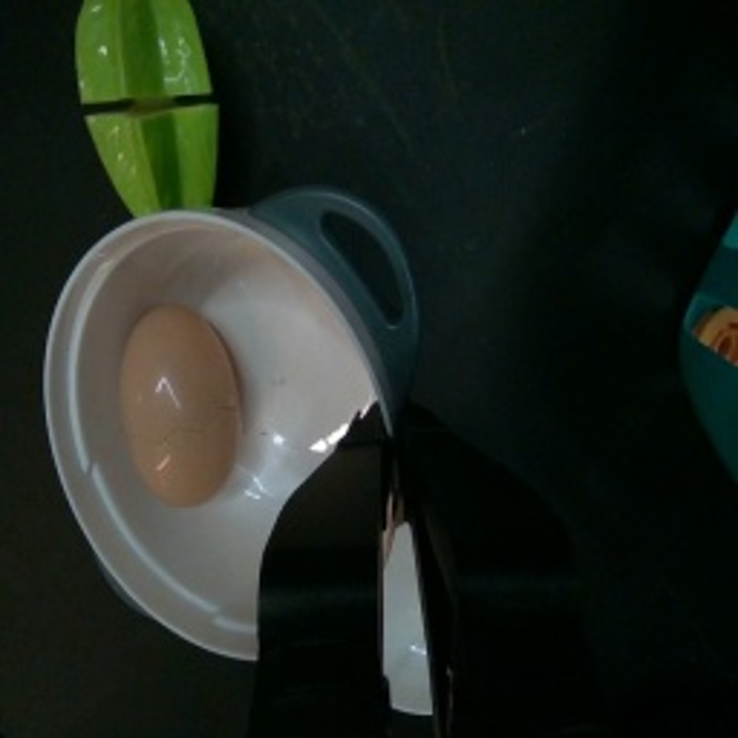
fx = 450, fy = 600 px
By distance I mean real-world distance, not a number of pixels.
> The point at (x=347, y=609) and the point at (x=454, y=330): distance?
Just about 163 millimeters.
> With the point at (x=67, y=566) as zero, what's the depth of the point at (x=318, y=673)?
-194 millimeters.
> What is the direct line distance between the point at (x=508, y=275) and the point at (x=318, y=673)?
It comes to 177 millimeters.
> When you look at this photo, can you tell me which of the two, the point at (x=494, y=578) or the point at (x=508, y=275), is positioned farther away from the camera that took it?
The point at (x=508, y=275), it's more distant.
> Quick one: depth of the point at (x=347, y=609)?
71 millimeters or so.
